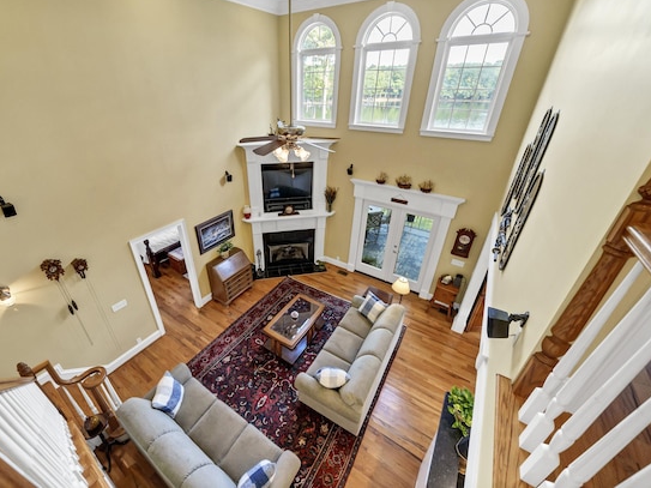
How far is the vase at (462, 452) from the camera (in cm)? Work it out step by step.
Opposite edges: (466, 434), (461, 474)
Actual size ≈ 33.5 cm
Apparent size = sqrt((466 - 461)^2 + (474 - 434)^2) = 40 px
Focal length ≈ 280 px
Distance = focal length * actual size / apparent size = 280 * 33.5 / 40 = 234.5 cm
